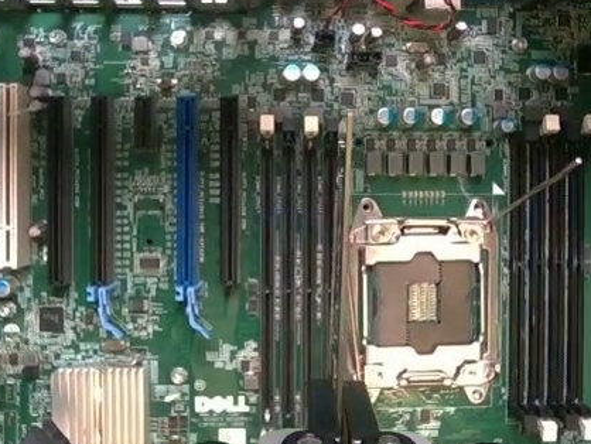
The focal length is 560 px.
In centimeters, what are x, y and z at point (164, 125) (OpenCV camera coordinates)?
(-6.5, -4.8, 27.2)

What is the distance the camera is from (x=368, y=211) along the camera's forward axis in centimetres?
27.9

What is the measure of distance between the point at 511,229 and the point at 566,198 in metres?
0.032

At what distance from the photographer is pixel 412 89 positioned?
0.909 feet

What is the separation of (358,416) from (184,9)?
21.2cm

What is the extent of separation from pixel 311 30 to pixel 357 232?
103 mm

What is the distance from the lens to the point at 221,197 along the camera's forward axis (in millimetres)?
270

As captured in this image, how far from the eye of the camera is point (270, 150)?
270 mm

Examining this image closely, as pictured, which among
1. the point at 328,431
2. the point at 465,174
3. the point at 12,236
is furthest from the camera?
the point at 465,174

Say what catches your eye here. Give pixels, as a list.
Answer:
- long narrow green ram stick (345, 253)

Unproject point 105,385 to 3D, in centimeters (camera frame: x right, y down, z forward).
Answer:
(-9.1, 7.8, 27.1)

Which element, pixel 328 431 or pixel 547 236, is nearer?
pixel 328 431

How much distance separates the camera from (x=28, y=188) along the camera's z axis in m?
0.269

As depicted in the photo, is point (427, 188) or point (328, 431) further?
point (427, 188)

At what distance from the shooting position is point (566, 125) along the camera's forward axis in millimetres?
270

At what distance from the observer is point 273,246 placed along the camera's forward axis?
0.901 feet

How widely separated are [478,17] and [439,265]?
127 millimetres

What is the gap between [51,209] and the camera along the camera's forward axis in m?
0.265
